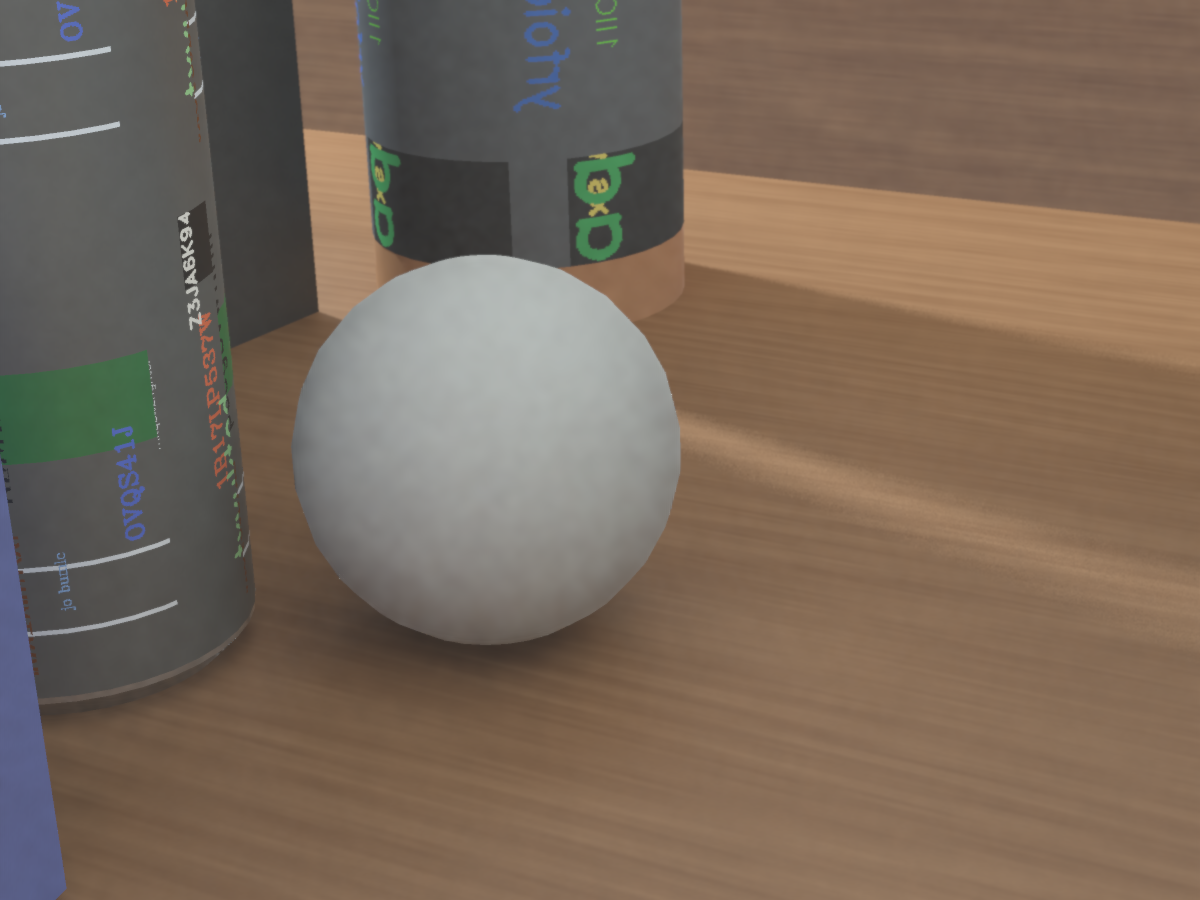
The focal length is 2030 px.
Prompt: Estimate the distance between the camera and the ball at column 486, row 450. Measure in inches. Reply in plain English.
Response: 10.6 in.

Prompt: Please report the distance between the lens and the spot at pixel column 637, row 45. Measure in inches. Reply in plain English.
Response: 16.4 in from the camera.

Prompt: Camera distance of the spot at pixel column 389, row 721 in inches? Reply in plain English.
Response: 11.1 in, roughly.

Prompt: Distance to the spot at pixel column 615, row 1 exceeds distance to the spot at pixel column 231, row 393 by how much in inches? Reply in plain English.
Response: The spot at pixel column 615, row 1 sits 4.6 in further back.

